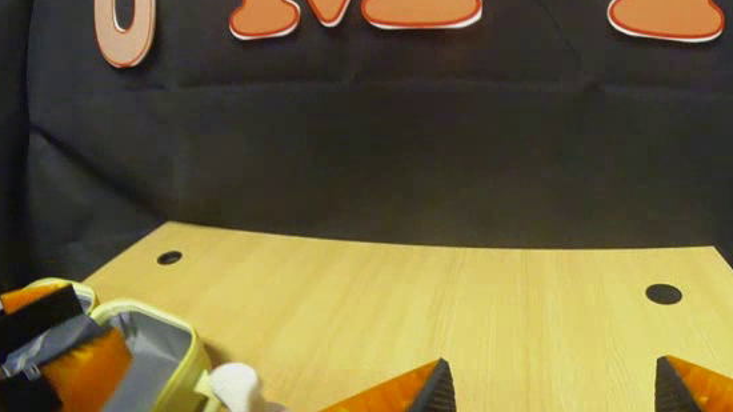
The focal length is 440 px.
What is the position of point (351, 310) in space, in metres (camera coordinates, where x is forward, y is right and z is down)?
(0.549, -0.027, 0.150)

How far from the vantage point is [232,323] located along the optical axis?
552 millimetres

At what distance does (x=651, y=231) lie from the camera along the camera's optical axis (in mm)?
526

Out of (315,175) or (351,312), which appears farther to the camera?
(315,175)

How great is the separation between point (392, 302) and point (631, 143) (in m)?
0.39

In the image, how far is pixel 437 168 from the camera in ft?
1.88

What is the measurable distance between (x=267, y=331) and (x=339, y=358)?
0.376ft

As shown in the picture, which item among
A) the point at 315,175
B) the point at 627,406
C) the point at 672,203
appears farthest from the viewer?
the point at 315,175

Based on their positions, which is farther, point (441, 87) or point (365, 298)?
point (365, 298)

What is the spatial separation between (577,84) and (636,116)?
0.09m

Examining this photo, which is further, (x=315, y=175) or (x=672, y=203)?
(x=315, y=175)

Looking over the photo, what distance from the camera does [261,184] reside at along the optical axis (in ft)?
2.27

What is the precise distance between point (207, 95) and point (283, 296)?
0.35m

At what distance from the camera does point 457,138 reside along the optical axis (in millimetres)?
538

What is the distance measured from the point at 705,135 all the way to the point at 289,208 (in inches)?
24.97

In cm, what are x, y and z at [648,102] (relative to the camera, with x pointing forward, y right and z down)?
(42.5, 33.6, -14.7)

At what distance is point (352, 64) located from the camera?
1.716 ft

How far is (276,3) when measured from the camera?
1.654ft

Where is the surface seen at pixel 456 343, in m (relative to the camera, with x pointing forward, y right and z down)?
(0.462, 0.092, 0.178)

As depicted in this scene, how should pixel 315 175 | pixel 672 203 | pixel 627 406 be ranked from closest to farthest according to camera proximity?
1. pixel 627 406
2. pixel 672 203
3. pixel 315 175

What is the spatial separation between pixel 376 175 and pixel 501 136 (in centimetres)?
18.9

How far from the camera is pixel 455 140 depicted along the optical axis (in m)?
0.54

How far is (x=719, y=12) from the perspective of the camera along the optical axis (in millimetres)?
330
